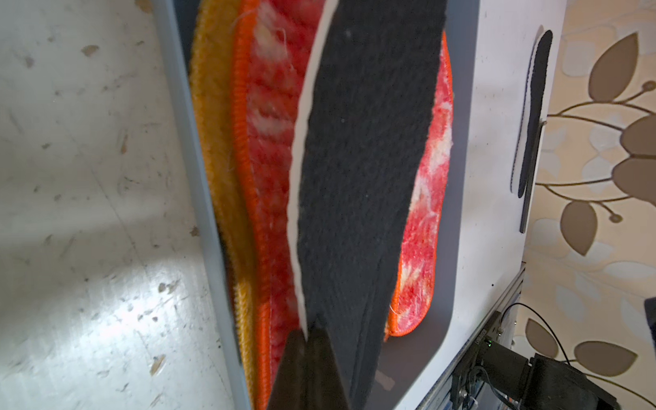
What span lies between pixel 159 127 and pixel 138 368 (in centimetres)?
9.2

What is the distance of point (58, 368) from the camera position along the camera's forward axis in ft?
0.294

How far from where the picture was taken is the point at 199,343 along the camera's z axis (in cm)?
12.6

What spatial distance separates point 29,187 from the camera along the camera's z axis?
75 millimetres

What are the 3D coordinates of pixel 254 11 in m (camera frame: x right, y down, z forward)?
(-0.025, -0.061, 0.086)

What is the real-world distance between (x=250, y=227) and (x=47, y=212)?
2.54 inches

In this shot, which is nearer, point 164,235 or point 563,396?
point 164,235

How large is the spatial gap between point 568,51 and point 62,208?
2.644 ft

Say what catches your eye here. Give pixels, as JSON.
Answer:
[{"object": "stacked insoles", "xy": [258, 137]}]

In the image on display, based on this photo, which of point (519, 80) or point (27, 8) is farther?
point (519, 80)

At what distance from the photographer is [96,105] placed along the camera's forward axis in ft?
0.266

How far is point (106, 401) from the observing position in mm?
103

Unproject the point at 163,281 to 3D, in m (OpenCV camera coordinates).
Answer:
(-0.068, 0.030, 0.109)

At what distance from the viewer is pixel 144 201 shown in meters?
0.097

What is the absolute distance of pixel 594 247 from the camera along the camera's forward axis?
2.000 feet

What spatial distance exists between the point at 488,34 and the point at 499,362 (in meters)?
0.434

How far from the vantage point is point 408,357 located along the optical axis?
22.4cm

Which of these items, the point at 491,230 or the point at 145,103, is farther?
the point at 491,230
